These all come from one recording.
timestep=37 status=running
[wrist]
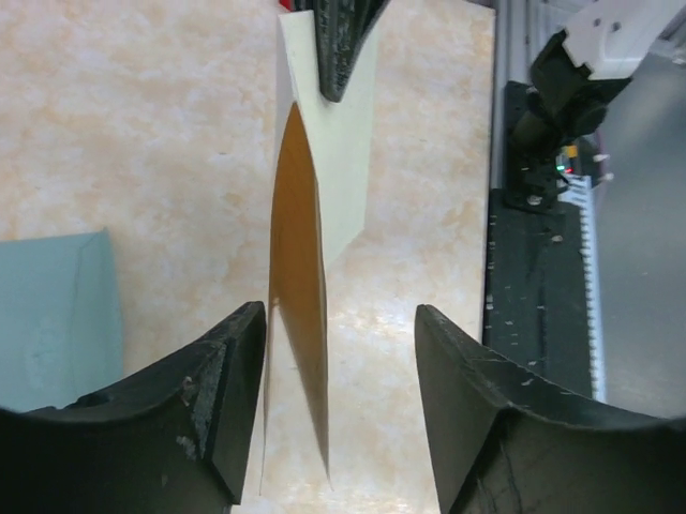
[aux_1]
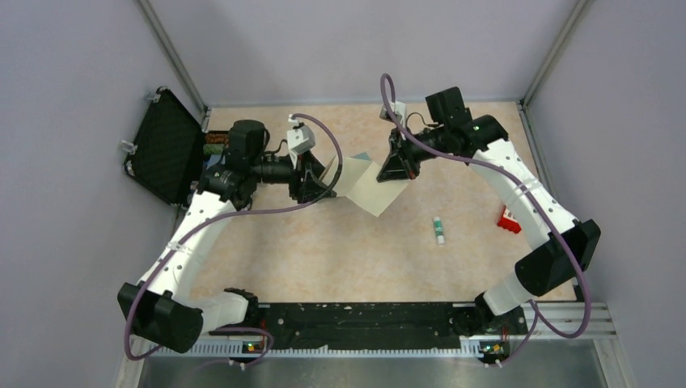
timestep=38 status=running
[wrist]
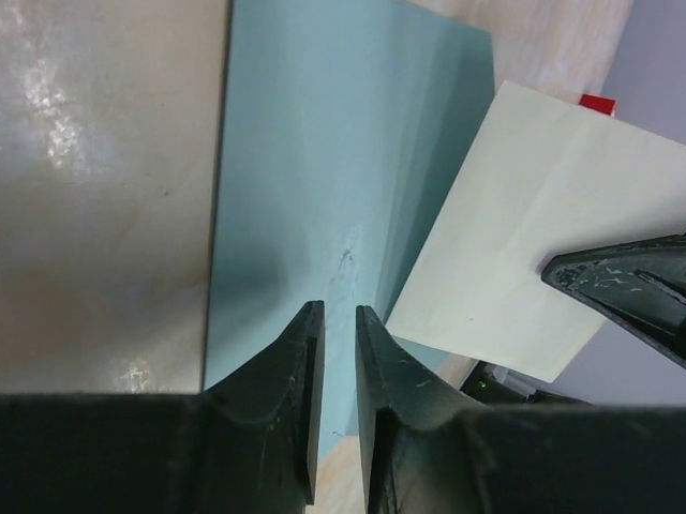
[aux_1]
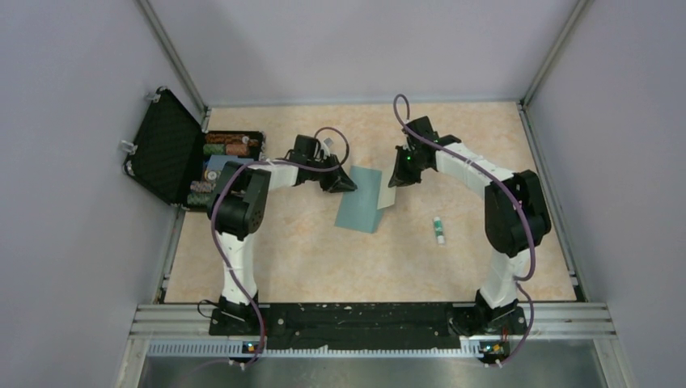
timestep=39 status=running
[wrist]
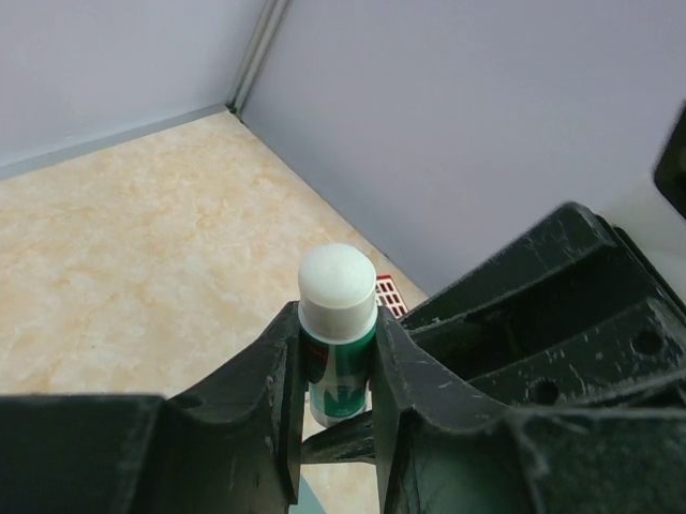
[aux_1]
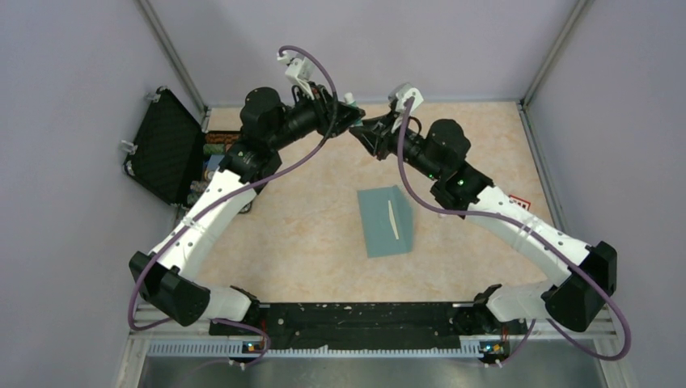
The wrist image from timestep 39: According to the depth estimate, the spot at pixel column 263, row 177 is 81 cm from the camera.
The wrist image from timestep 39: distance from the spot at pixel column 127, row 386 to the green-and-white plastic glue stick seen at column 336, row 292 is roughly 48 cm
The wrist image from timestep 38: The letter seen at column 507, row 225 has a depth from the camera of 20 cm.
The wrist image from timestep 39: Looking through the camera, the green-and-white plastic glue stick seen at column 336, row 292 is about 10 cm away.
